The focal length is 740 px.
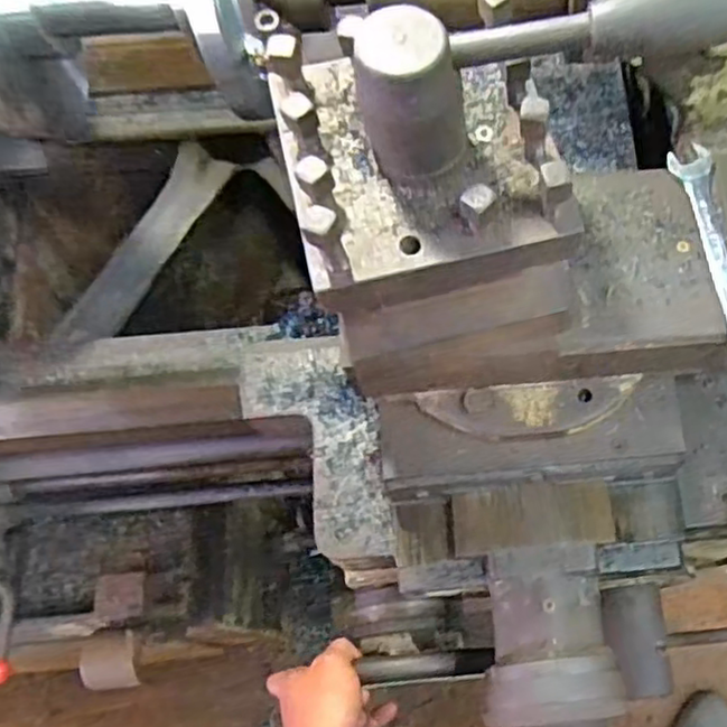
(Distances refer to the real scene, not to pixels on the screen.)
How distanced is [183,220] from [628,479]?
568 millimetres

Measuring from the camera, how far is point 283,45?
0.419 meters

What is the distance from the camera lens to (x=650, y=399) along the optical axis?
51.7 cm

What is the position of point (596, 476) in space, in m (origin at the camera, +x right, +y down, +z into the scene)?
(0.177, 0.087, 0.517)

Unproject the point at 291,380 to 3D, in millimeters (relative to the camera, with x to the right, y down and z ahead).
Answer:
(-46, 21, 633)

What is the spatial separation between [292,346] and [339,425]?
8.5cm

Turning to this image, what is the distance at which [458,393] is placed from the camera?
519 mm

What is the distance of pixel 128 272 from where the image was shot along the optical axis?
34.52 inches

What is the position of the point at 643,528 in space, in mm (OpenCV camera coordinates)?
(217, 128, 521)

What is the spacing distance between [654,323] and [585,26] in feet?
0.662

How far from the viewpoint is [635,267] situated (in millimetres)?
483

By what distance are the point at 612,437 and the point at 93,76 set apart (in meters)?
0.622

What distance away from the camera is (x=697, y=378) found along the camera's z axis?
0.555 m

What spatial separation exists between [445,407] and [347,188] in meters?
0.179

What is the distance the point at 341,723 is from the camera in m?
0.523

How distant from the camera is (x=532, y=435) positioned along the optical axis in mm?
509

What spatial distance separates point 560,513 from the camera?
520 millimetres
